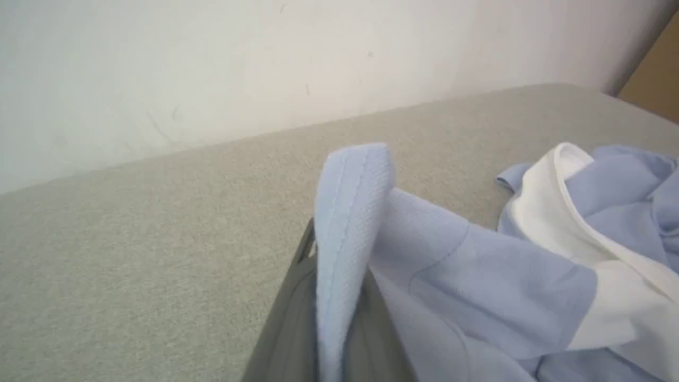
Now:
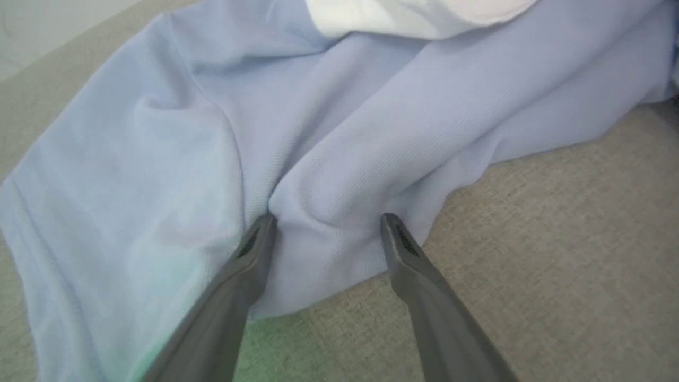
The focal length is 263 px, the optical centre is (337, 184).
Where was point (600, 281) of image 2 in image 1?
out of view
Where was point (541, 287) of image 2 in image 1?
out of view
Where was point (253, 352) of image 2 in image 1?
out of view
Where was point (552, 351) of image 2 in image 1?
out of view
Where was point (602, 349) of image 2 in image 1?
out of view
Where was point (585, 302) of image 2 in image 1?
out of view
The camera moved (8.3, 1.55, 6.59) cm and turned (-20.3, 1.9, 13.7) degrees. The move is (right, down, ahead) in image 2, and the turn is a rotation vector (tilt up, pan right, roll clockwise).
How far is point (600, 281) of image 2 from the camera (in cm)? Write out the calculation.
Same point in image 1: out of view, so can't triangulate
Depth ≈ 9.9 cm
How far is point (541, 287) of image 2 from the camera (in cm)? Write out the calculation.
Same point in image 1: out of view, so can't triangulate
Depth ≈ 9.8 cm
